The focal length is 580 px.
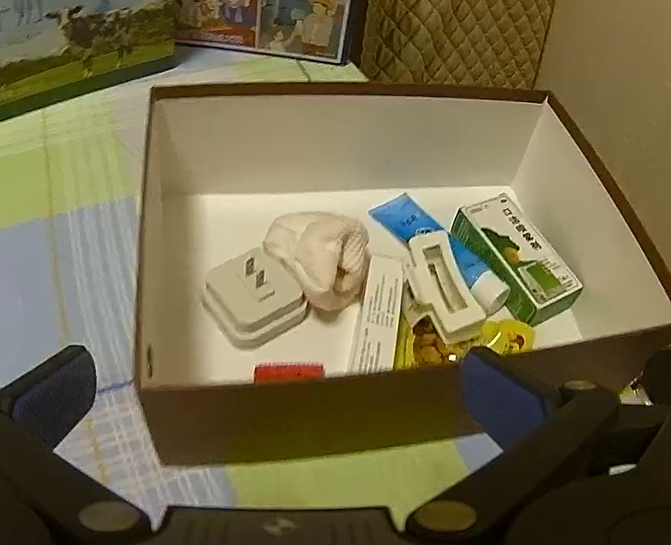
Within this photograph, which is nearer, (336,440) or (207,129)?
(336,440)

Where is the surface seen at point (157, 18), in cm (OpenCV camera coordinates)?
(-18.4, -26.5, 54.2)

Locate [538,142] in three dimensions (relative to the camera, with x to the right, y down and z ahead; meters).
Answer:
(0.189, -0.115, 0.500)

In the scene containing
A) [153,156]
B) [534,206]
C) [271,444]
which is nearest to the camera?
[271,444]

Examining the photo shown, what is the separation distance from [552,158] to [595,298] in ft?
0.433

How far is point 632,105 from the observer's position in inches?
32.82

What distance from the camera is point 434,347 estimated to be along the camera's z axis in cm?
41.4

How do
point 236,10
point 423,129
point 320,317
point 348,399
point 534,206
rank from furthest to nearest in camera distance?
point 236,10 → point 534,206 → point 423,129 → point 320,317 → point 348,399

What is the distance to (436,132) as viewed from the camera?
483mm

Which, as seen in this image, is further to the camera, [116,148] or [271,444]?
[116,148]

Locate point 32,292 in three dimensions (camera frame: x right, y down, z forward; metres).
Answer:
(-0.234, 0.020, 0.405)

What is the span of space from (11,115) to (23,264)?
201mm

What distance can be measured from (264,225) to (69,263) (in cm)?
16.5

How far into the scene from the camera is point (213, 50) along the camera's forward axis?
0.637 m

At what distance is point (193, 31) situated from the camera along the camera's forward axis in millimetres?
619

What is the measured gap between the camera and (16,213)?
44.7 centimetres

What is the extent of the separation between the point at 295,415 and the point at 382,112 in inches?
10.41

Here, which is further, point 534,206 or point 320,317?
point 534,206

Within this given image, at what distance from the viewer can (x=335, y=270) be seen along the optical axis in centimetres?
39.3

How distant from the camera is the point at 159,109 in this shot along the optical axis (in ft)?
1.340

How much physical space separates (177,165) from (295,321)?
0.163m

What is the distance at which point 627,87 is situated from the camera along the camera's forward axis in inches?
32.71

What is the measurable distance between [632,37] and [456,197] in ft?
1.754
